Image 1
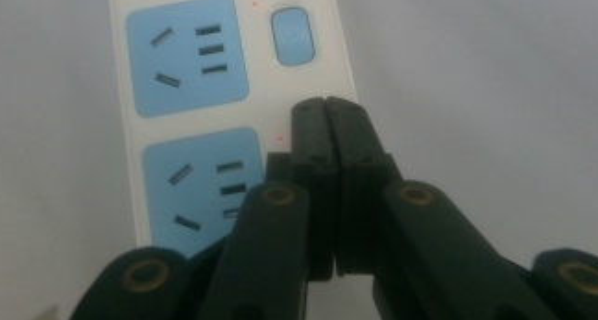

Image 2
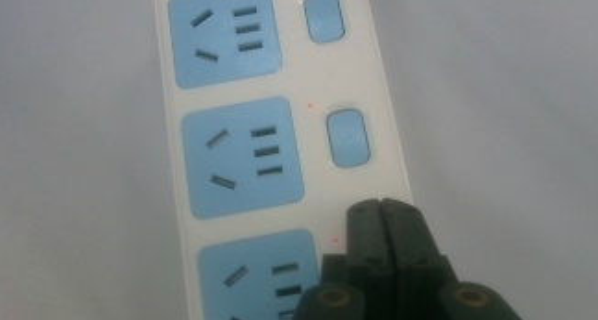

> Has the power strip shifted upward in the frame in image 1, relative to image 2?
yes
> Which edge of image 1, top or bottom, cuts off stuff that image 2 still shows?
top
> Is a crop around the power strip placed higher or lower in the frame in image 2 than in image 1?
lower
